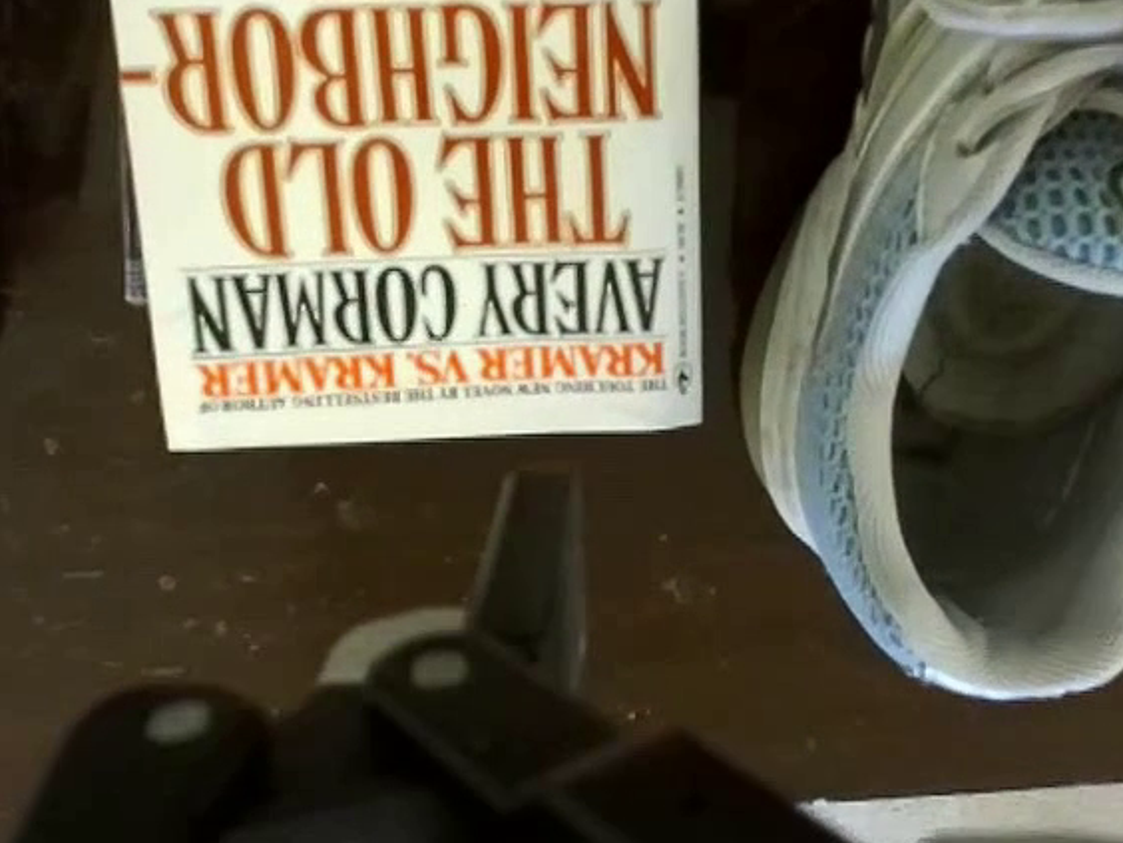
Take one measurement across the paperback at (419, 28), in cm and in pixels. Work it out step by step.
True size ≈ 10.4 cm
Edge pixels: (115, 29), (695, 28)
Apparent size = √((695 − 115)² + (29 − 28)²) = 580 px
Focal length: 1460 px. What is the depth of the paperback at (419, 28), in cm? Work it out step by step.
Depth = focal length × true size / apparent size = 1460 × 10.4 / 580 = 26.2 cm
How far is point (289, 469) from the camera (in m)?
0.339
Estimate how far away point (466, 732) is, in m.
0.107
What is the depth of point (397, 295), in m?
0.281
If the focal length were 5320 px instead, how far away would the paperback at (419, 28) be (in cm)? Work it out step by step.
Depth = focal length × true size / apparent size = 5320 × 10.4 / 580 = 95.4 cm
